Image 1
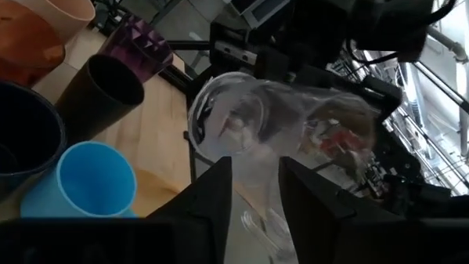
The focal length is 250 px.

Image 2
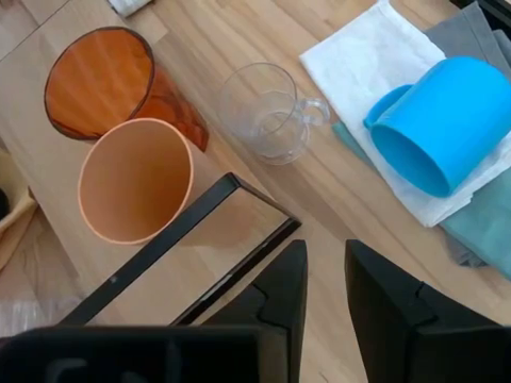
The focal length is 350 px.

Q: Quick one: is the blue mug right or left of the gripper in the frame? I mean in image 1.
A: Left
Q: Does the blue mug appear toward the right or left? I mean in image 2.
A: Right
